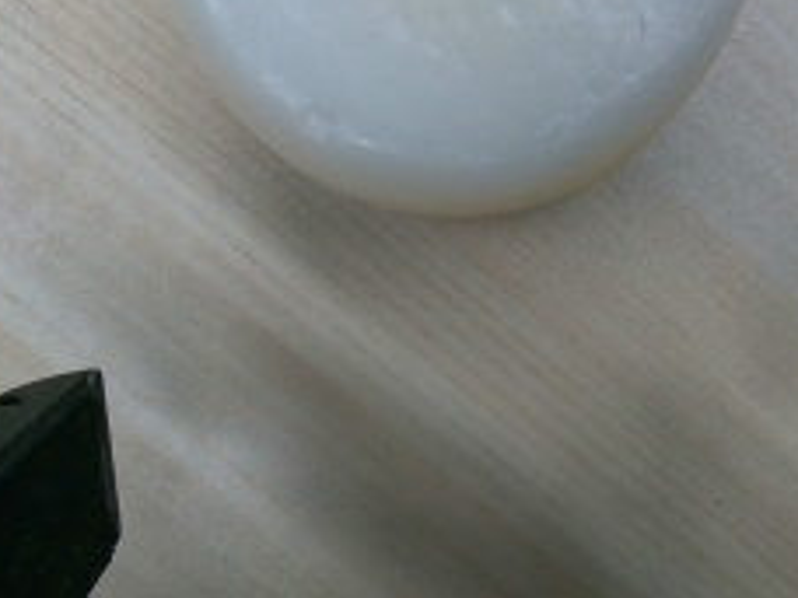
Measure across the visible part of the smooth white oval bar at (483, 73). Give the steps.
Physical span ≈ 5.0 cm
Opposite edges: (211, 73), (701, 73)
Span in pixels = 701 - 211 = 490 px
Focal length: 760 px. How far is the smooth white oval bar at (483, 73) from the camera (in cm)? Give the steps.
Depth = focal length · physical span / span in pixels = 760 · 5.0 / 490 = 7.8 cm
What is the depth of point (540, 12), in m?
0.073
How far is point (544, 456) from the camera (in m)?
0.122
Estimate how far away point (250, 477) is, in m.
0.124
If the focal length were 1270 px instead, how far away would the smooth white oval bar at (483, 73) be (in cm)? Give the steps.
Depth = focal length · physical span / span in pixels = 1270 · 5.0 / 490 = 13.0 cm
